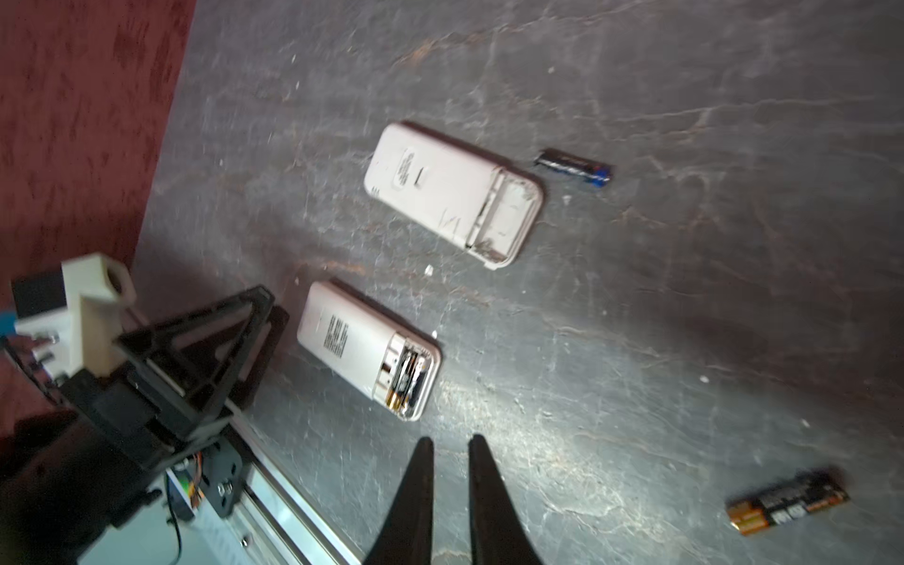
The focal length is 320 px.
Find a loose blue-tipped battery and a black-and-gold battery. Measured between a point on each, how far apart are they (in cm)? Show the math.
Loose blue-tipped battery: at (573, 168), depth ≈ 18.6 cm
Black-and-gold battery: at (787, 507), depth ≈ 13.7 cm
Difference across the image ≈ 16.9 cm
Depth difference = 18.6 - 13.7 = 4.9 cm
Distance = √(difference across the image² + depth difference²) = √(16.9² + 4.9²) = 17.6 cm
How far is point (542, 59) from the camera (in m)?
0.205
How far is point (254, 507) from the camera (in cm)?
30.3
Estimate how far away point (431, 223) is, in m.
0.217
